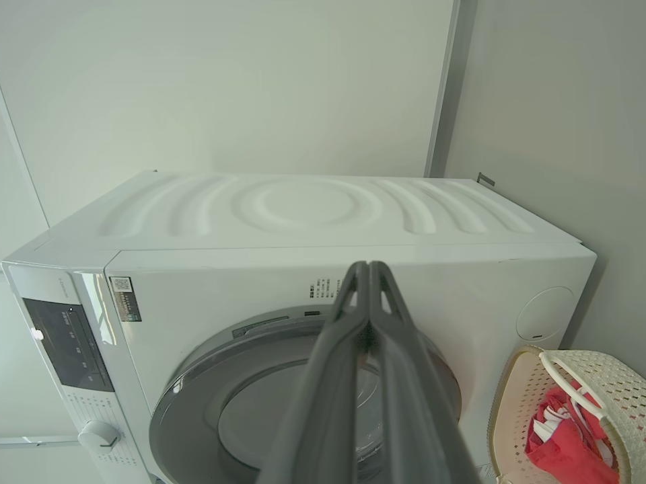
**Depth to pixel x=264, y=192, please. (in m) Tell me briefly.**
Along the camera's viewing axis, pixel x=264, y=192 is 0.594 m out.

**distance from camera to pixel x=194, y=95? (in m) Tell me briefly.**
Relative to the camera, pixel x=194, y=95 sits at a depth of 0.839 m.

**Tell me how far into the scene pixel x=188, y=128 sits, measured from the camera. (in m) Tell me briefly.**
Relative to the camera, pixel x=188, y=128 sits at a depth of 0.871 m.

**In terms of distance from the camera, does pixel x=253, y=293 exceed pixel x=251, y=146? True or false?**
false

